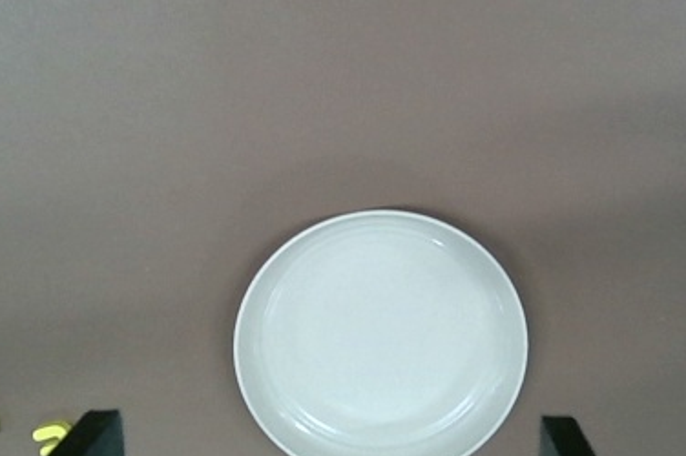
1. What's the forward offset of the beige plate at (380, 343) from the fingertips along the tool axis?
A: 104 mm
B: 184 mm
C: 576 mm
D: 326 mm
D: 326 mm
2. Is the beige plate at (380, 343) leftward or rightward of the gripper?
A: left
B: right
B: right
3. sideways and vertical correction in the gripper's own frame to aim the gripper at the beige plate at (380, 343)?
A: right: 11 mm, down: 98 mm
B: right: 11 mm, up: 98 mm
A: right: 11 mm, down: 98 mm
